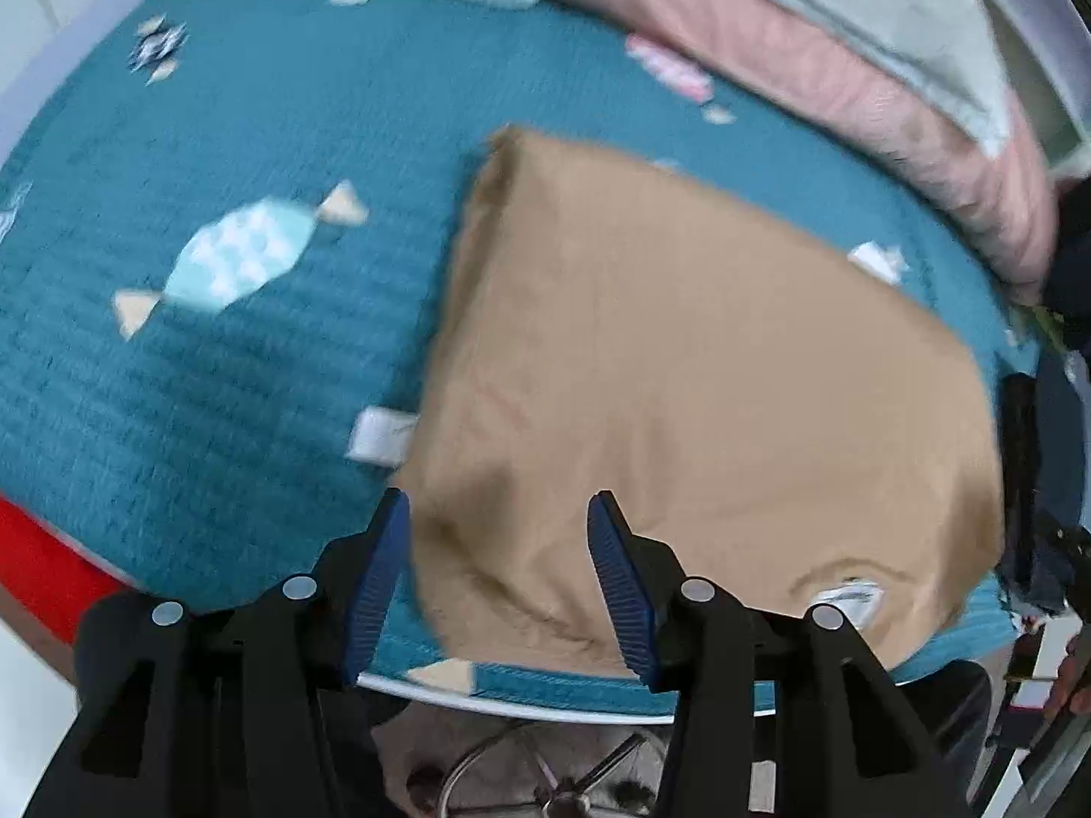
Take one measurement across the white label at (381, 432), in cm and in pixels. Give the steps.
Real span: about 3.0 cm
Edges: (374, 465), (388, 408)
Apparent span = sqrt((388 - 374)^2 + (465 - 408)^2) = 59 px
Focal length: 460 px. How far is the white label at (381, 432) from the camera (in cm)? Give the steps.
Depth = focal length * real span / apparent span = 460 * 3.0 / 59 = 23.4 cm
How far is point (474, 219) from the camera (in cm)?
22.9
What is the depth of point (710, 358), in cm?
22.5
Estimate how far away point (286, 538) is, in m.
0.20
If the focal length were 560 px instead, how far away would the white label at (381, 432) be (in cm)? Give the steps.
Depth = focal length * real span / apparent span = 560 * 3.0 / 59 = 28.5 cm
